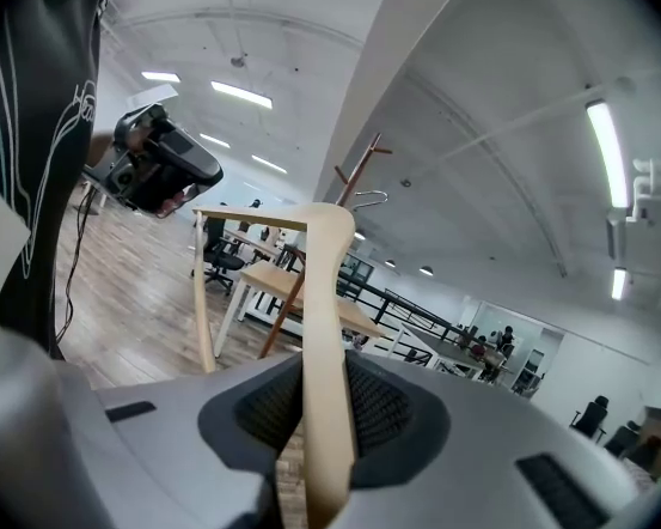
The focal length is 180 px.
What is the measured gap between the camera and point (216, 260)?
81.16 inches

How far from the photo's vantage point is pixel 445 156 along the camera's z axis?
225.4cm

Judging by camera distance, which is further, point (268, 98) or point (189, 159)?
point (268, 98)

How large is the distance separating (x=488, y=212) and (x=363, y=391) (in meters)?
4.13

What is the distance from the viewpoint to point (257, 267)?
145.3cm

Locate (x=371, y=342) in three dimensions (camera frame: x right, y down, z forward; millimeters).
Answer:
(332, 641, 1395)

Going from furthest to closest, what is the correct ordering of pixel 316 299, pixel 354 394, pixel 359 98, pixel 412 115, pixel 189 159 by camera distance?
pixel 412 115
pixel 359 98
pixel 189 159
pixel 316 299
pixel 354 394

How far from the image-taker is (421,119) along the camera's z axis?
6.183 ft

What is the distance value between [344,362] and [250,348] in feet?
5.72

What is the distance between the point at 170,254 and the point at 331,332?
341.5cm

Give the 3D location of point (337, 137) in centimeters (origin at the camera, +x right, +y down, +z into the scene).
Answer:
(6.8, -118.6, 147.5)

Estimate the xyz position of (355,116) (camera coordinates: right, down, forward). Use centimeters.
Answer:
(19.0, -110.4, 112.1)

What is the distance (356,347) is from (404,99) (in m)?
3.20

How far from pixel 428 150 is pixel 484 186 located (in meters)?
1.10

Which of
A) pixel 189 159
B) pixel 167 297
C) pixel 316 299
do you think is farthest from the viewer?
pixel 167 297

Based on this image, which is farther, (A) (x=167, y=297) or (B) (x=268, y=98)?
(B) (x=268, y=98)

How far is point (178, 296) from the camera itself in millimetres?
1590

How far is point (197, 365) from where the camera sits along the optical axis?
1007 millimetres

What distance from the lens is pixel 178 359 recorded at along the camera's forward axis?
3.096 feet

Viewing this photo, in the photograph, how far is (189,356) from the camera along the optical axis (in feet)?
3.39

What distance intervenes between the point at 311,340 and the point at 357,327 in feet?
4.27

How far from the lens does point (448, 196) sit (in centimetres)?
306.4

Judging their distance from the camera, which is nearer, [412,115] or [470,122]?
[470,122]
